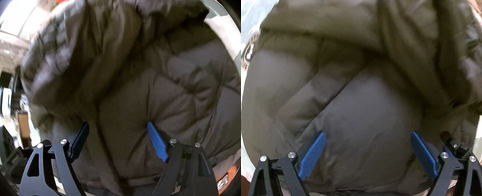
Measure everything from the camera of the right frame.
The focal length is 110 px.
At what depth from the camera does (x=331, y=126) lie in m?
0.113

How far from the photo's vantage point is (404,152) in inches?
5.40

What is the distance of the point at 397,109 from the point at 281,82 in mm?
144

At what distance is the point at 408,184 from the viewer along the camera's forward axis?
0.461ft

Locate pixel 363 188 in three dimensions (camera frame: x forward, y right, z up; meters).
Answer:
(0.122, 0.001, -0.129)

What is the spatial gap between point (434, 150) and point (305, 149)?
0.349 feet

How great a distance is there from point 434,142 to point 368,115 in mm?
125

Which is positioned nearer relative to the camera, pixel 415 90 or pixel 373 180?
pixel 373 180

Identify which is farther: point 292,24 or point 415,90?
point 415,90

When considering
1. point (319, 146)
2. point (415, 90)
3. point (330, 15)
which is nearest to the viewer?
point (319, 146)

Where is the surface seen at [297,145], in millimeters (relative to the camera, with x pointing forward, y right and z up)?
(100, -70, -50)

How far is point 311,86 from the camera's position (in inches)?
4.46

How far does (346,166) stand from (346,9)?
0.670 ft

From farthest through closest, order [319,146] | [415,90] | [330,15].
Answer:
[415,90], [330,15], [319,146]

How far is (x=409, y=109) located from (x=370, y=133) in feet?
0.208

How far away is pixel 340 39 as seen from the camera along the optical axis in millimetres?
129

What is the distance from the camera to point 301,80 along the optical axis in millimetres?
110

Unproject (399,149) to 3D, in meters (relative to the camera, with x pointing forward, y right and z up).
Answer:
(0.135, 0.051, -0.070)

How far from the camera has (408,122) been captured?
0.142 meters

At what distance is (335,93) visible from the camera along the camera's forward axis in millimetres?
122

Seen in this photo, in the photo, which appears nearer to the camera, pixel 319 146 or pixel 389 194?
pixel 319 146

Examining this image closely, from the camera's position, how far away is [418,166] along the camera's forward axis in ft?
0.463

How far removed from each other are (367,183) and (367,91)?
124 mm
